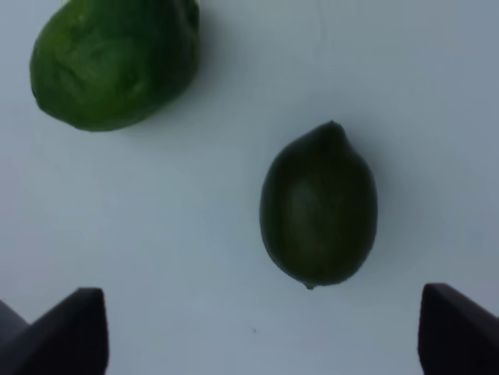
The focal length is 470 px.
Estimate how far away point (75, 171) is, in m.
0.28
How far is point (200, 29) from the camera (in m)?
0.26
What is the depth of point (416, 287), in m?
0.28
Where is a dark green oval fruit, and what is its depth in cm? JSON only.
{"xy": [319, 206], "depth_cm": 21.4}
